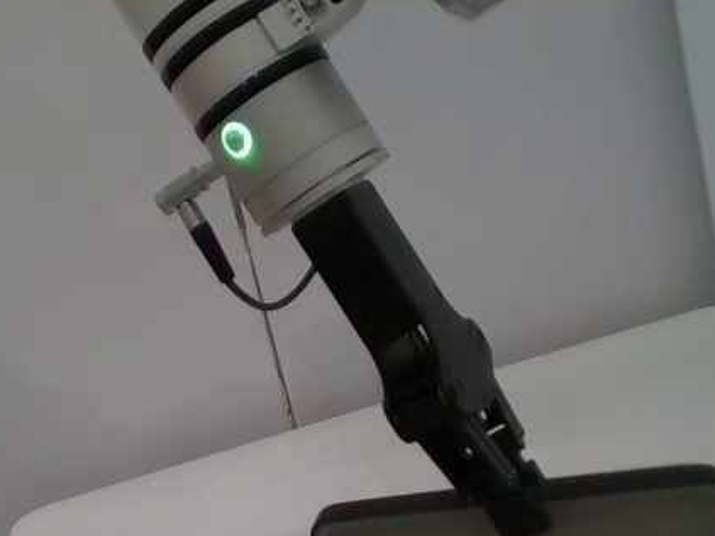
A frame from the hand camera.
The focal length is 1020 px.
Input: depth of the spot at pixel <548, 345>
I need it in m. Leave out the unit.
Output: 0.843
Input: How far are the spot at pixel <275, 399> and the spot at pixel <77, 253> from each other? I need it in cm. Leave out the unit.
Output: 19.1
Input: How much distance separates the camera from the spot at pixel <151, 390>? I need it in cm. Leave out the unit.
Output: 78.9
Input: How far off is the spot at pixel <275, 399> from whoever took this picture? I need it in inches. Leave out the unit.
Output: 31.9
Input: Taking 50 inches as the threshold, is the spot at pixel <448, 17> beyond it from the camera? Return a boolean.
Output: False
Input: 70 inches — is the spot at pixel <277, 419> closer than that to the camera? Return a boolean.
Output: True
